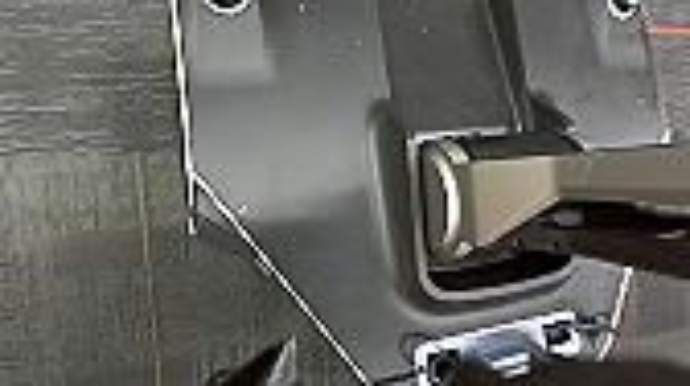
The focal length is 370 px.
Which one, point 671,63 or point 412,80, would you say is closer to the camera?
point 412,80

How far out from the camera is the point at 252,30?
1.278 ft

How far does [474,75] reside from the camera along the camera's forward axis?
49.0 cm

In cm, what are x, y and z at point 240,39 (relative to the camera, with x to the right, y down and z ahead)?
(-10.5, -17.3, 38.7)

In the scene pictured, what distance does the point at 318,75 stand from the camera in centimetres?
40.8

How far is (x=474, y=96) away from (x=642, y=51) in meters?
0.273

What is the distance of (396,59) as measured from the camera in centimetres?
47.0

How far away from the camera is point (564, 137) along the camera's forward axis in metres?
0.387

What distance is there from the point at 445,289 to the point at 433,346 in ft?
0.226

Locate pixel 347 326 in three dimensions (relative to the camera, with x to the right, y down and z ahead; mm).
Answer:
(7, 132, 393)

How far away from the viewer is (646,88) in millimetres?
523

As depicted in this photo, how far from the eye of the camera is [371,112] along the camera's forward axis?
41.9cm

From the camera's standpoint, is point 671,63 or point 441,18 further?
point 671,63

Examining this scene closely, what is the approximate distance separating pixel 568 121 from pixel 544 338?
0.894ft

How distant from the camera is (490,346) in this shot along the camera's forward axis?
0.428 metres

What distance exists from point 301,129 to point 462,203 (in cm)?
18.3

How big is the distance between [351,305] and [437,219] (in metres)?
0.130

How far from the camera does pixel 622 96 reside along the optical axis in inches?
20.14

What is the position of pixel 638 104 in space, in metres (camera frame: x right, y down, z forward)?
(0.423, -0.140, 0.518)

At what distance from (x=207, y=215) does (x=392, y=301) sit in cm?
21.8
